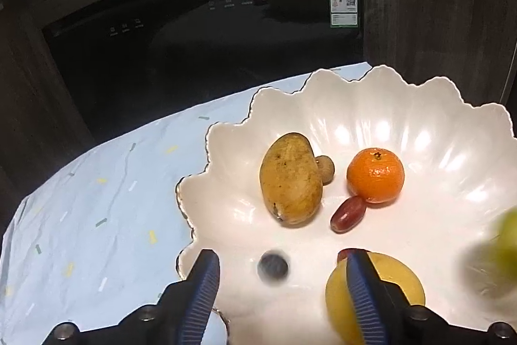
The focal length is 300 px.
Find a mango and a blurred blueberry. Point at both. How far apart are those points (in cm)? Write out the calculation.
Mango: pixel (289, 180), depth ≈ 22.3 cm
Blurred blueberry: pixel (272, 266), depth ≈ 20.8 cm
Gap across the image ≈ 6.3 cm
Depth gap = 22.3 - 20.8 = 1.5 cm
Distance = √(gap across the image² + depth gap²) = √(6.3² + 1.5²) = 6.5 cm
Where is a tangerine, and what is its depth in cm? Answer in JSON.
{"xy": [376, 173], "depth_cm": 22.1}
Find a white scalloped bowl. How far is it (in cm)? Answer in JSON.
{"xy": [471, 161], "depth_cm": 23.4}
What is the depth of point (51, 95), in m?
0.483
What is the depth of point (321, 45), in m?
0.448
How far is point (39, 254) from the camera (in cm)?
23.5
